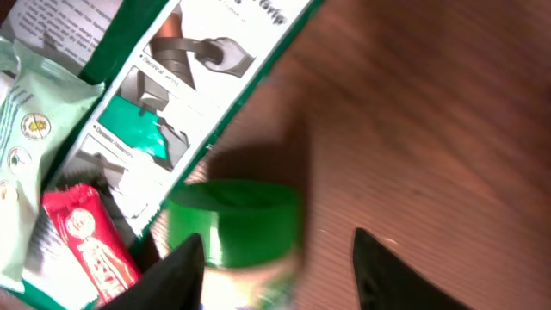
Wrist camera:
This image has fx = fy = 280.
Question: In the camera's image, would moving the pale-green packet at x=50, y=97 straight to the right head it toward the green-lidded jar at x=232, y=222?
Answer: Yes

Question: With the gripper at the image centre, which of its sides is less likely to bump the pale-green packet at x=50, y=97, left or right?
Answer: Right

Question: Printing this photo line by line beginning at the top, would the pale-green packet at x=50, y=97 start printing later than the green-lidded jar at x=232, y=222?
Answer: No

